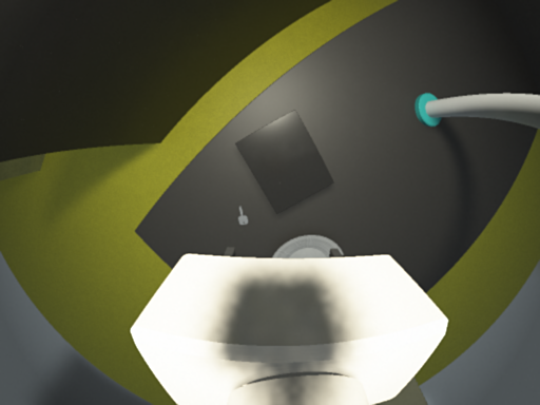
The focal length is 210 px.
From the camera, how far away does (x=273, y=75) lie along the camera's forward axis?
0.99 m

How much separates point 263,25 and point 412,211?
3.225ft

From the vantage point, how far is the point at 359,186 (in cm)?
48.0

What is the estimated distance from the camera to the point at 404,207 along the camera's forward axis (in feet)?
1.62

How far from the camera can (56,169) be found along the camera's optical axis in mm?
1110

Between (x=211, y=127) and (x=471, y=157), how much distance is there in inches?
46.35

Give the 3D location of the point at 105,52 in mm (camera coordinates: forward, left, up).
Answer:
(307, 393, 360)

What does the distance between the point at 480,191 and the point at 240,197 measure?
2.632ft

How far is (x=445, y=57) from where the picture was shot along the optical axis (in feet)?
1.22

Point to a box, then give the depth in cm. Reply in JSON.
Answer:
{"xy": [285, 161], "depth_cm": 43.3}

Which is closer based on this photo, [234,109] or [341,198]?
[341,198]

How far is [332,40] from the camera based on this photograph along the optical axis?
38.6cm

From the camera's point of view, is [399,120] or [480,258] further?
[480,258]

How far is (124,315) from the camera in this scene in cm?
148.2

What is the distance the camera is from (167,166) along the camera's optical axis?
1125mm

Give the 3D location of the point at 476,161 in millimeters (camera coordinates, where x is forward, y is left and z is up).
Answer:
(453, -678, 134)

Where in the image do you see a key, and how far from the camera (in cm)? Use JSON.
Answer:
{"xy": [243, 217], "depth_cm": 49.9}

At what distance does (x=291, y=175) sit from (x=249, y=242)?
0.20m

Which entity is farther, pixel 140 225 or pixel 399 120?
pixel 140 225
